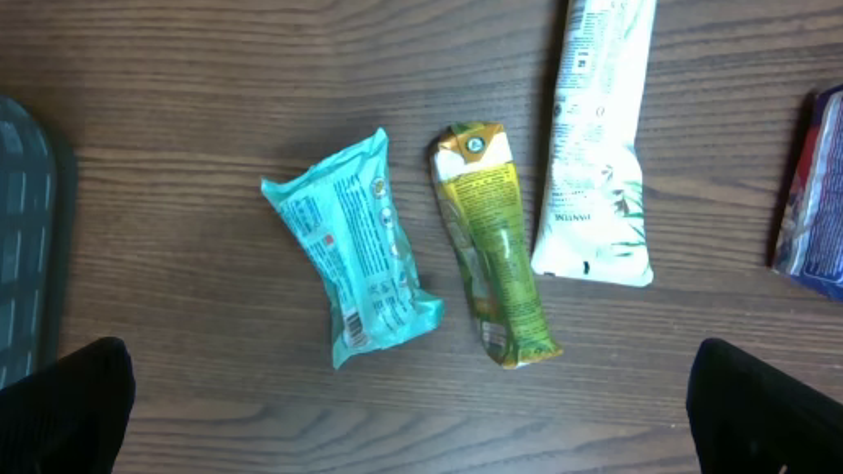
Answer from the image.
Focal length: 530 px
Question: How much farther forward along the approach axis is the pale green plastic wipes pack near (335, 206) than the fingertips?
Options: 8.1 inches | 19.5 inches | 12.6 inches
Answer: 8.1 inches

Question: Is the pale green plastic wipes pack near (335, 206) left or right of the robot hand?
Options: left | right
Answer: left

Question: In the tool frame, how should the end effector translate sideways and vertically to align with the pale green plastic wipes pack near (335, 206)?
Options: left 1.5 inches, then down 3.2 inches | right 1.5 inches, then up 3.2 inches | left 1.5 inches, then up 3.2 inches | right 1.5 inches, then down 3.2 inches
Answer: left 1.5 inches, then down 3.2 inches

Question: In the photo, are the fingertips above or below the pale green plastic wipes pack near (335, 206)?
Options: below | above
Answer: below

